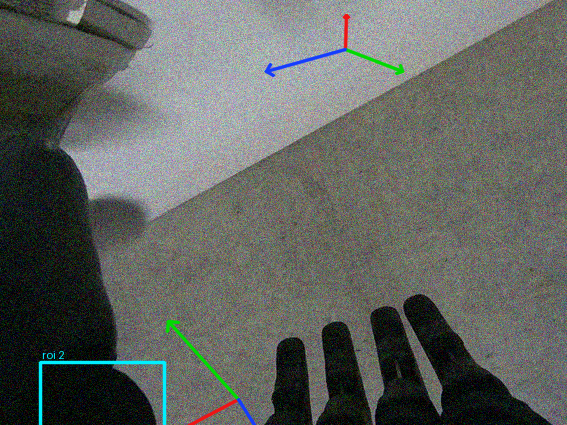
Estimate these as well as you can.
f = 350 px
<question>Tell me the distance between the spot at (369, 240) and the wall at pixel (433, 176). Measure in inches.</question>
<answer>~6 inches</answer>
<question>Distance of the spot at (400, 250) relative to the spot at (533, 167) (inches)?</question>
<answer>~10 inches</answer>
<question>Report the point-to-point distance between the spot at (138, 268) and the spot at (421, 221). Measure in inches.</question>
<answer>~27 inches</answer>
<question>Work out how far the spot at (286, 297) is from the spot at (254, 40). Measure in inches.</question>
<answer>~20 inches</answer>
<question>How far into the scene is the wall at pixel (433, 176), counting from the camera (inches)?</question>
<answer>~24 inches</answer>
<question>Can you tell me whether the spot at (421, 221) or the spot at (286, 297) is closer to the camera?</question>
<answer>the spot at (421, 221)</answer>
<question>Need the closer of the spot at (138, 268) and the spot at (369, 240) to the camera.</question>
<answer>the spot at (369, 240)</answer>
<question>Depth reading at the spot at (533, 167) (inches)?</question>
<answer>~22 inches</answer>
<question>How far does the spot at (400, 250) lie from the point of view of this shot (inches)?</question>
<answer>~25 inches</answer>
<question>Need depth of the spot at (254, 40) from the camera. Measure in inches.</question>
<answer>~14 inches</answer>
